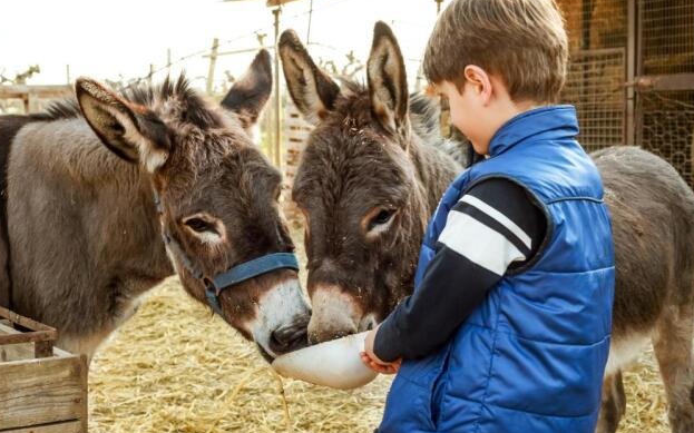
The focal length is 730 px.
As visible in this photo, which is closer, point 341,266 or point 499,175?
point 499,175

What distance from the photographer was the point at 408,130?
2629 mm

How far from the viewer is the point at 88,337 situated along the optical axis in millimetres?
2948

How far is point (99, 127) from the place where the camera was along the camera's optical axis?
257 centimetres

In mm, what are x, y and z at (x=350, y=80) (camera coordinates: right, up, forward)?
(13, 510, 2752)

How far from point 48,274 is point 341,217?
51.1 inches

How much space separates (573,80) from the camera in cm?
882

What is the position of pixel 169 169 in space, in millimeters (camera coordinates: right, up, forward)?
(-651, 172, 2698)

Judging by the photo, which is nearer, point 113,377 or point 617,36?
point 113,377

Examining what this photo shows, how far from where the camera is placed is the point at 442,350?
1.59m

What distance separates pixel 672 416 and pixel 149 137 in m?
2.86

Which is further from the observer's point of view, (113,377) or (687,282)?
(113,377)

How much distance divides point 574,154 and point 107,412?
12.0ft

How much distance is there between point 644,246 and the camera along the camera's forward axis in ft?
10.9

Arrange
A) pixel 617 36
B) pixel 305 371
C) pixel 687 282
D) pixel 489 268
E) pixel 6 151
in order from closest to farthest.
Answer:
pixel 489 268 < pixel 305 371 < pixel 6 151 < pixel 687 282 < pixel 617 36

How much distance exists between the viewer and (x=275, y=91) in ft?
27.8

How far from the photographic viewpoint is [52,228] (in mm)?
2876

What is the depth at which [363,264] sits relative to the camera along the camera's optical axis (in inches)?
89.9

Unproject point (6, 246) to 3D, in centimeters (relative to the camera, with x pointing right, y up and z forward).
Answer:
(-134, -12, 288)

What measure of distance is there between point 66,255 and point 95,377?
247 centimetres

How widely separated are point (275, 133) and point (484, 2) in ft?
24.5

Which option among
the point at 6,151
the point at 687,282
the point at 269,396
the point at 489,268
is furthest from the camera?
the point at 269,396

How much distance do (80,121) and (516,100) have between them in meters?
2.07
